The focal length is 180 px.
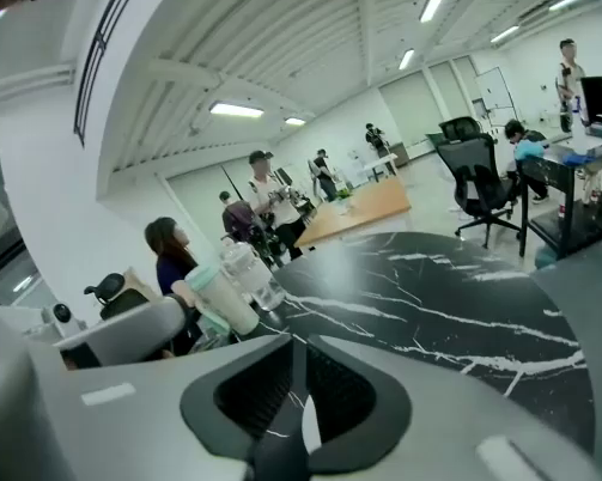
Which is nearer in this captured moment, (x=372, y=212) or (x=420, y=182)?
(x=372, y=212)

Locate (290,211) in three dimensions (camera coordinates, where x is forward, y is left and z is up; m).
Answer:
(1.929, 0.117, 0.316)

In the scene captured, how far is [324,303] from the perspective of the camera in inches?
14.64

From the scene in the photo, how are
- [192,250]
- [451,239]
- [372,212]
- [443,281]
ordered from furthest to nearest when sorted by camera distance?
[192,250]
[372,212]
[451,239]
[443,281]

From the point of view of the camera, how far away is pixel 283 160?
20.385ft

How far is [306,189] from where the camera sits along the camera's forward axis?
19.563ft

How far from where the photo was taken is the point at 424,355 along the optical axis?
0.176 metres

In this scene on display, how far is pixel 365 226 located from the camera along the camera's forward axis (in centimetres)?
133.5

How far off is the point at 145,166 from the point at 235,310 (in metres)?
3.739

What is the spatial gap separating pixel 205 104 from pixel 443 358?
3370mm

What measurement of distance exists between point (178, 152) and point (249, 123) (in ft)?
5.874

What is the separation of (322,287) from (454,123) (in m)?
1.596

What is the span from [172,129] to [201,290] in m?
3.239

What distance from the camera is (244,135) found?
4.455 meters

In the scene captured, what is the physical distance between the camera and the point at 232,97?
244.6cm

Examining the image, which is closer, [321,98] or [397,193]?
[397,193]

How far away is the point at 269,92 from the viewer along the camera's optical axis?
285.1 cm

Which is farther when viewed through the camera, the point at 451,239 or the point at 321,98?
the point at 321,98

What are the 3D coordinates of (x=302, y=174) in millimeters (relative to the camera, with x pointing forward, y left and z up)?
(5845, -34, 2218)

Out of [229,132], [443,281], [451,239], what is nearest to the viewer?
[443,281]

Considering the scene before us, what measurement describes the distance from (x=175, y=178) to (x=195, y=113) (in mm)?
1565

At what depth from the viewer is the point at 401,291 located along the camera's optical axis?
0.284m

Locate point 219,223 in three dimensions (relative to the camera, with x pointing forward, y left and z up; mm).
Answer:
(3882, 1832, 399)
